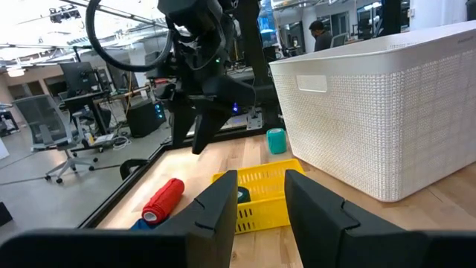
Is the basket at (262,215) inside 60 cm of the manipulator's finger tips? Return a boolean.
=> true
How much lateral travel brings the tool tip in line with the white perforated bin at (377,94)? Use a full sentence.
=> The horizontal offset in the image from the tool tip to the white perforated bin at (377,94) is 15.5 cm to the right.
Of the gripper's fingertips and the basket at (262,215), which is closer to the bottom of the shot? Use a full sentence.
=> The basket at (262,215) is nearer the bottom of the shot than the gripper's fingertips.
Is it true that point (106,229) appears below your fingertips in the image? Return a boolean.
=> True.
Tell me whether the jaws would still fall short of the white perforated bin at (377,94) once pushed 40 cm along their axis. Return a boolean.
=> false
